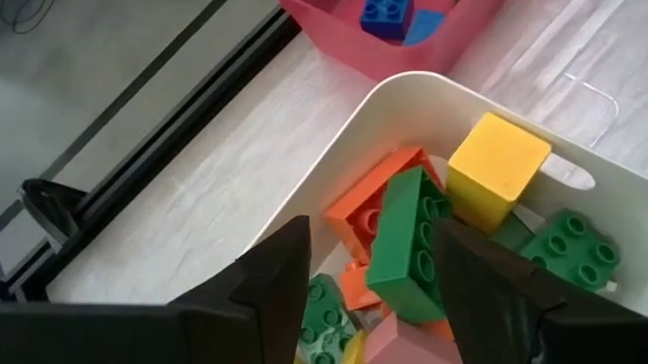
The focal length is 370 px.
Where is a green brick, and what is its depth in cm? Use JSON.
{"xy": [400, 275], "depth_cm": 14.0}
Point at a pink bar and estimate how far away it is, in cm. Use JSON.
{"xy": [403, 351], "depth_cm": 15.5}
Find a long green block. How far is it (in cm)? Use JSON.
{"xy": [329, 328], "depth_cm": 20.1}
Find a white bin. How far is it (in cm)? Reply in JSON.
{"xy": [418, 110], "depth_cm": 19.1}
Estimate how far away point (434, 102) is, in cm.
18.2
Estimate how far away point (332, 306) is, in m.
0.21
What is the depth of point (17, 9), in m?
2.11
